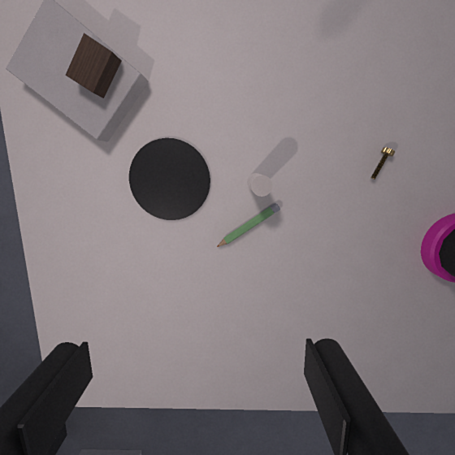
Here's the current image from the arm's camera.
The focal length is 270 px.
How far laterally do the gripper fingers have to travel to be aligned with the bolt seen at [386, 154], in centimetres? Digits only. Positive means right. 20.3
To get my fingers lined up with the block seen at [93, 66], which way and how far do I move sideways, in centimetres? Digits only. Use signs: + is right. -11.7
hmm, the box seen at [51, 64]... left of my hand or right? left
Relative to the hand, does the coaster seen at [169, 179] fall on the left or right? left
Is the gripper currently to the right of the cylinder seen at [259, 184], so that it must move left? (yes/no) no
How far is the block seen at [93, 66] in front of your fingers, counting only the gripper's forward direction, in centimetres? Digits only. 20.8
